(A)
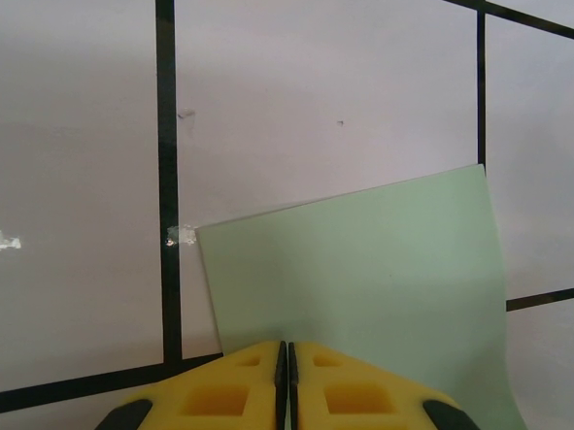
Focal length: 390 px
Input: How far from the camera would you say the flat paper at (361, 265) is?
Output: 4.2in
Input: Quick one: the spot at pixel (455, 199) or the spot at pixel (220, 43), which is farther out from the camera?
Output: the spot at pixel (455, 199)
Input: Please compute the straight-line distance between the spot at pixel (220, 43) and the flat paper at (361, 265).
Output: 2.6in
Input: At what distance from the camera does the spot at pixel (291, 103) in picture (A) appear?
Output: 3.8in
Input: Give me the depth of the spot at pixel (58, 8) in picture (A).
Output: 2.9in
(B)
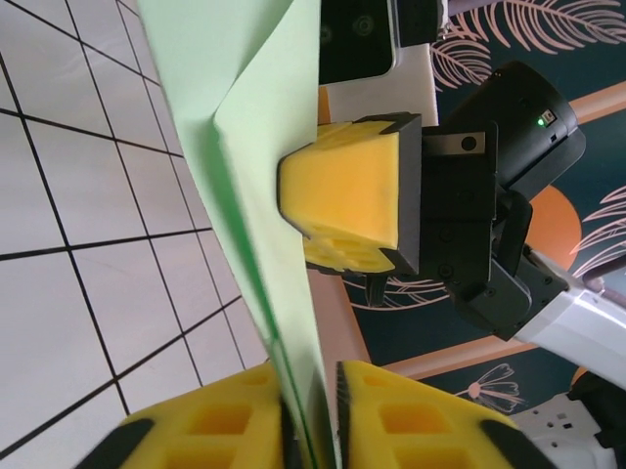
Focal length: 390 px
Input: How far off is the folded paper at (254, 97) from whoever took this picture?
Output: 3.6in
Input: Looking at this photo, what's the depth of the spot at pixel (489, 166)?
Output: 6.2in
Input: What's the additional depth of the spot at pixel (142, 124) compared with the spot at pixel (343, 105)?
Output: 9.4in
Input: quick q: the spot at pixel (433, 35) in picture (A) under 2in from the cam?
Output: no
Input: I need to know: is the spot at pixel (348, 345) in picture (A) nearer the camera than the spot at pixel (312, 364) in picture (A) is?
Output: no
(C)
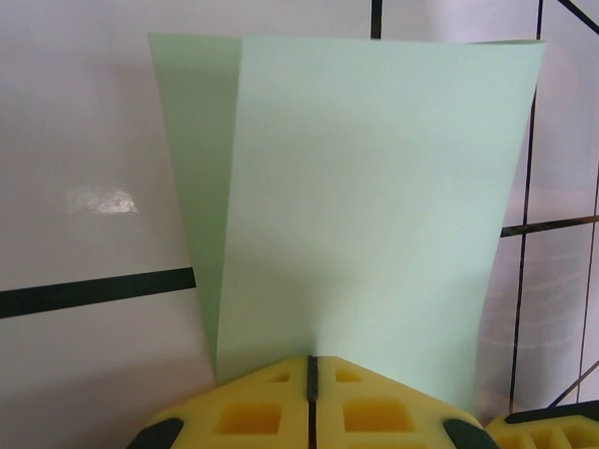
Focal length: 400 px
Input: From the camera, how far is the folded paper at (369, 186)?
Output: 3.6in
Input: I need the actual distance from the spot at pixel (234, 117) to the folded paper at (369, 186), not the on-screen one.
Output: 1.4in
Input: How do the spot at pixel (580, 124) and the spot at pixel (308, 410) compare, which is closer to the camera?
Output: the spot at pixel (308, 410)
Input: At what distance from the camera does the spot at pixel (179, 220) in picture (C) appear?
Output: 2.9in
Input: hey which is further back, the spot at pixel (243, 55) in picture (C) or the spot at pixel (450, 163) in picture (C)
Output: the spot at pixel (450, 163) in picture (C)
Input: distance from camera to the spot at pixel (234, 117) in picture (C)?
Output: 2.9in
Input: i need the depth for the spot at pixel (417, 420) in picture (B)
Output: 2.8in
